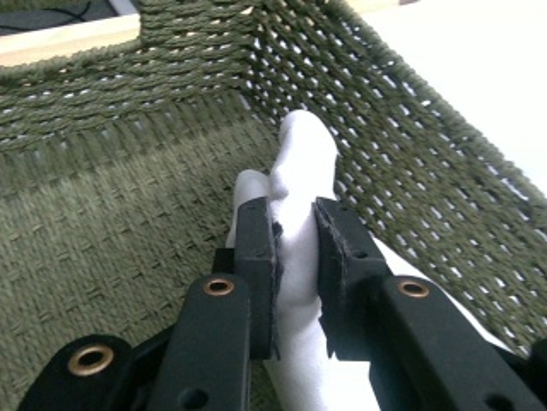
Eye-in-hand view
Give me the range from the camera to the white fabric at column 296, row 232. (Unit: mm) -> 97 mm
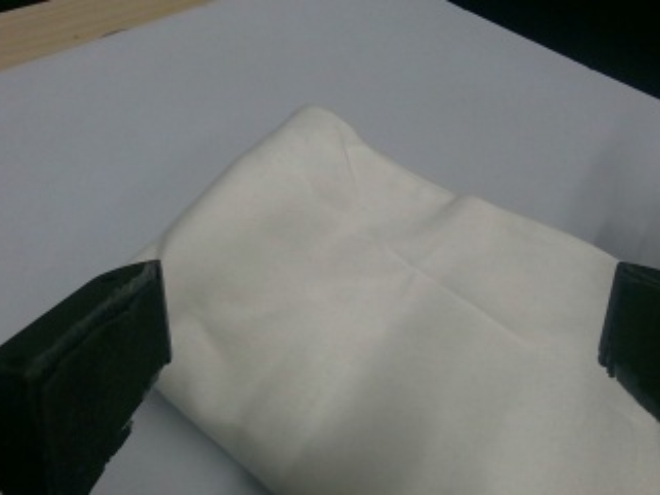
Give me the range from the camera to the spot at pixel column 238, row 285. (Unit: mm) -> 153 mm
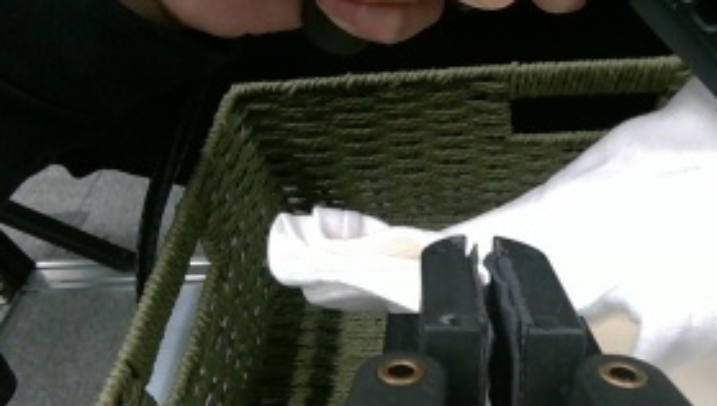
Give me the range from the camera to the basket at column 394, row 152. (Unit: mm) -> 333 mm
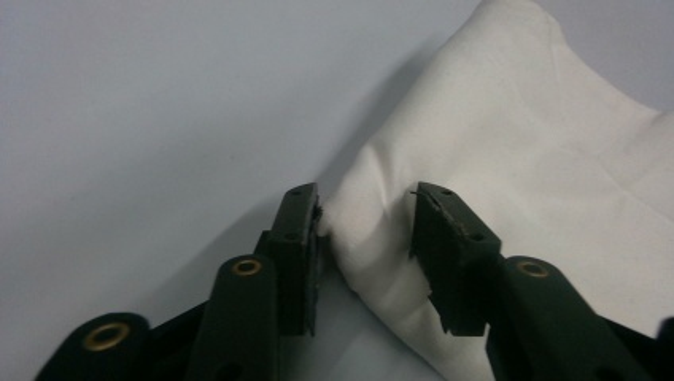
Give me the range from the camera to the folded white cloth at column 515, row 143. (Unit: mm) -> 104 mm
